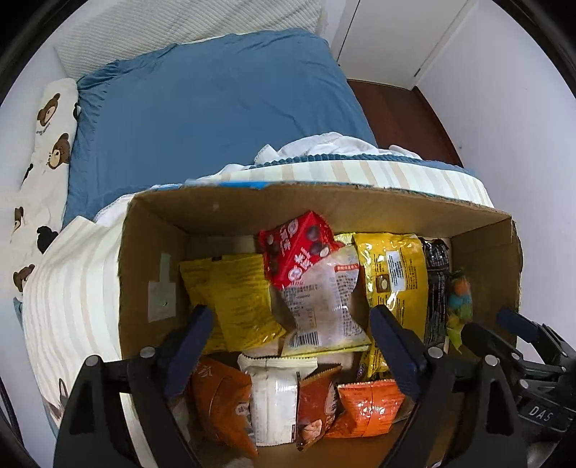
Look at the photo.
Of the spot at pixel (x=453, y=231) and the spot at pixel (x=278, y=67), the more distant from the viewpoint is the spot at pixel (x=278, y=67).
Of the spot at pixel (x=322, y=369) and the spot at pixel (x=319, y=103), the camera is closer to the spot at pixel (x=322, y=369).
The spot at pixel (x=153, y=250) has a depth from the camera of 13.4 cm.
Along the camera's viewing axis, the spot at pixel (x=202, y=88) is 62.1 cm out.
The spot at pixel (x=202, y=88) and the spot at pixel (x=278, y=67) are 31.5 cm apart.
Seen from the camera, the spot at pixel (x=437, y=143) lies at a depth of 132.8 cm.
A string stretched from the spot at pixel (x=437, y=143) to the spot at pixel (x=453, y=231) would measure 168.4 cm.
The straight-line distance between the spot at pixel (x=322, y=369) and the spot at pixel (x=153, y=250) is 18.9 cm.
